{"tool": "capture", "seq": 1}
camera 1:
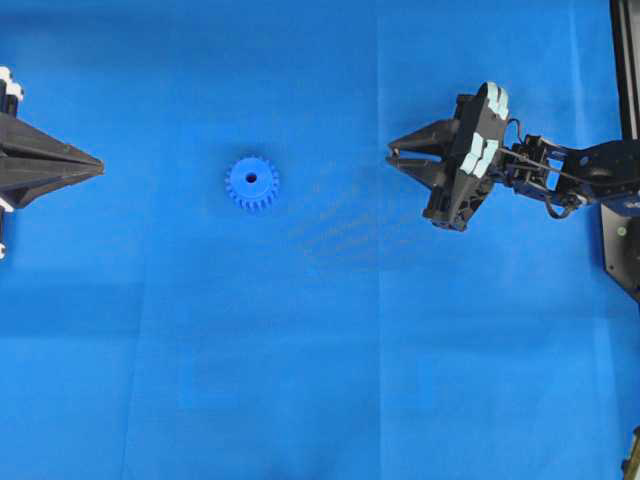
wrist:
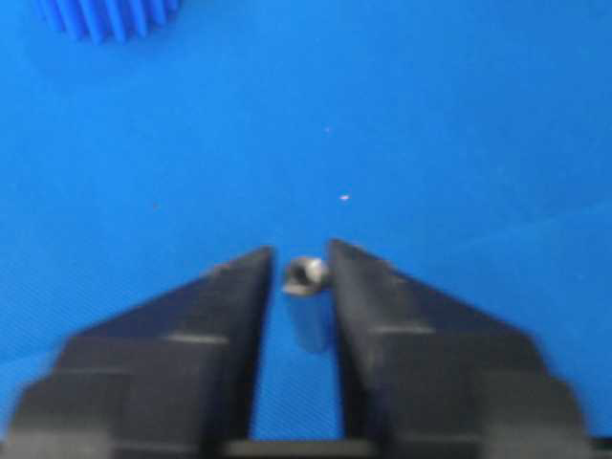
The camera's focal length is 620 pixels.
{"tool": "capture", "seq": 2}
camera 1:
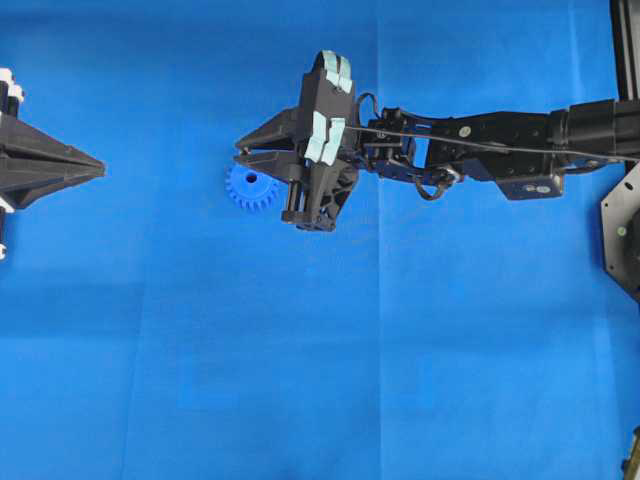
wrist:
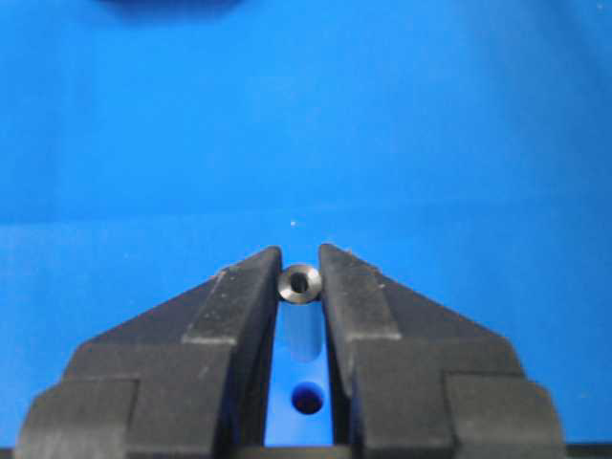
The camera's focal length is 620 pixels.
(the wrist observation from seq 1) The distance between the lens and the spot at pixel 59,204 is 22 cm.
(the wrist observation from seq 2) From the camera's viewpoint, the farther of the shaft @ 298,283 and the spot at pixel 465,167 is the spot at pixel 465,167.
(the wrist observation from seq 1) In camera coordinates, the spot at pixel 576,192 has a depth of 23 cm.
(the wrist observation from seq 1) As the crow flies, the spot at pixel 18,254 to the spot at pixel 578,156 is 21 cm.
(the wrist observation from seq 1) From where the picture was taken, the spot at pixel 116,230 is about 22 cm away.
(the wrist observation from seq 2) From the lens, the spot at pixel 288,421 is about 24 cm away.
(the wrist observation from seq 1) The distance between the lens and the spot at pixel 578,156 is 24 cm.
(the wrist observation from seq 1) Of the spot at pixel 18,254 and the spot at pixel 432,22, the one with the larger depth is the spot at pixel 432,22.
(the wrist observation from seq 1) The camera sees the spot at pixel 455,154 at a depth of 24 cm.
